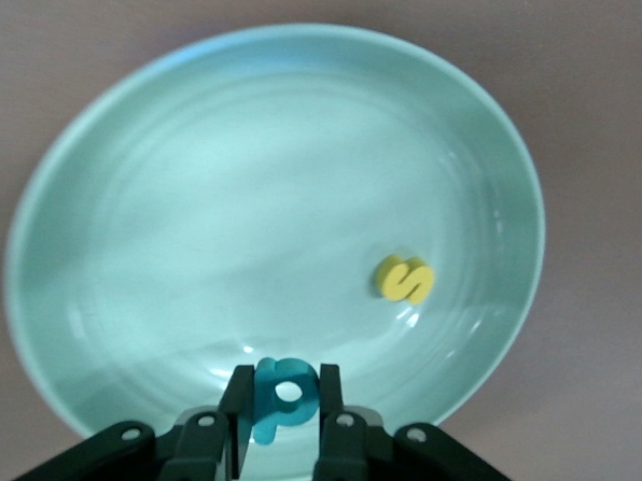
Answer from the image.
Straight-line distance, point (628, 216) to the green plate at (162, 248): 220 mm.
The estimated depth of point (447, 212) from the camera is 176 mm.
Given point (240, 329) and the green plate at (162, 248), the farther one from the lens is point (240, 329).
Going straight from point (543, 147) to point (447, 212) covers 51 mm.
